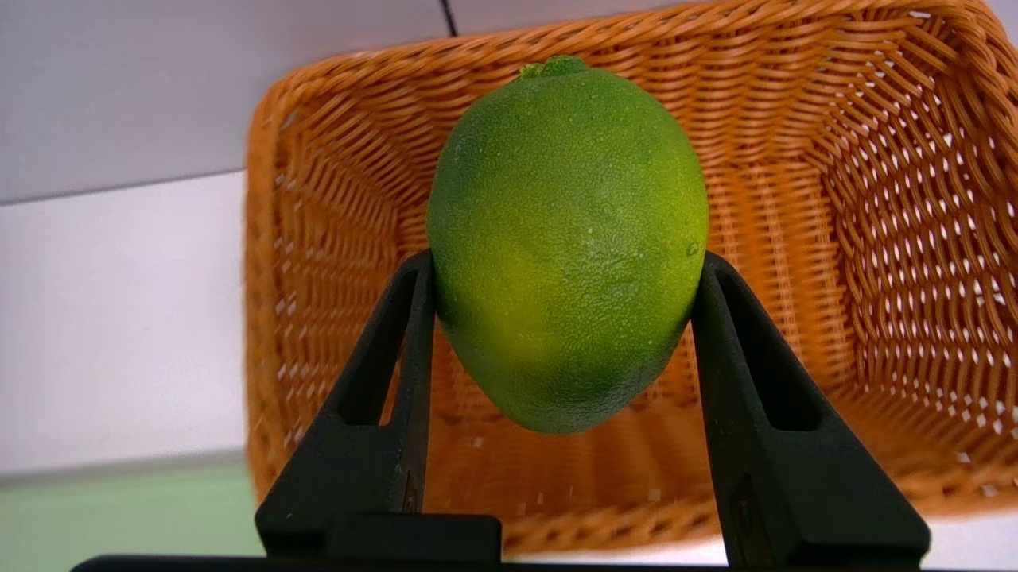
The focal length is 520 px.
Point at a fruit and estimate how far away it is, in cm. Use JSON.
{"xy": [567, 207], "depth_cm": 9.8}
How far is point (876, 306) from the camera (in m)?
0.236
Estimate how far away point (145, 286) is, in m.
0.296
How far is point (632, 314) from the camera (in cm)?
10.3
